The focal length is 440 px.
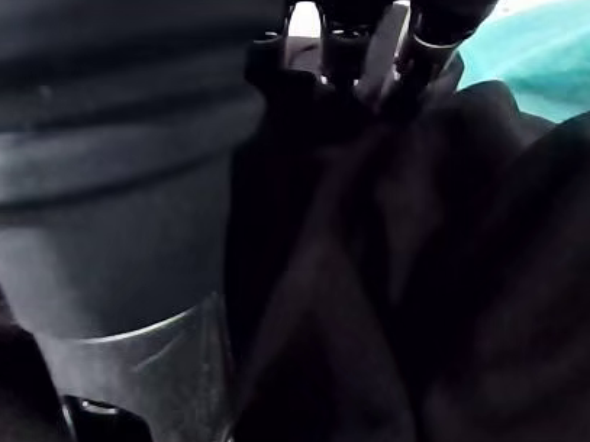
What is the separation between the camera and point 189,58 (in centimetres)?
5.2

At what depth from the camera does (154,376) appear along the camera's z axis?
66 mm

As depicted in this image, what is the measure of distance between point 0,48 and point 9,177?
0.047ft

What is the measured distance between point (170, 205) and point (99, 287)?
15 millimetres

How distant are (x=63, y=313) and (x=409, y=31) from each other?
3.71 inches

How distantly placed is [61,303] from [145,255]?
1.4cm

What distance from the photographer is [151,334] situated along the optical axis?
6.3cm

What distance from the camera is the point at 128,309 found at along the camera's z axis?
61mm

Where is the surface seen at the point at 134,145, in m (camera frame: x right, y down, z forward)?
(-0.019, -0.009, 0.052)

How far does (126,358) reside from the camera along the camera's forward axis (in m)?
0.06

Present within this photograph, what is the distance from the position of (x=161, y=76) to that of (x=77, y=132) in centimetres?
1.2

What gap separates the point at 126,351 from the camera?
0.208ft

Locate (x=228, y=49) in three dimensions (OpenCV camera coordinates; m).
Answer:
(-0.009, -0.022, 0.056)

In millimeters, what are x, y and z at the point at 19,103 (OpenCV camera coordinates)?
(-30, -13, 47)

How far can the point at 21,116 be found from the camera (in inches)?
1.88

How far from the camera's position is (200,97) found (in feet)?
0.18

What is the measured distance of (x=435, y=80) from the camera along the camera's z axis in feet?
0.35
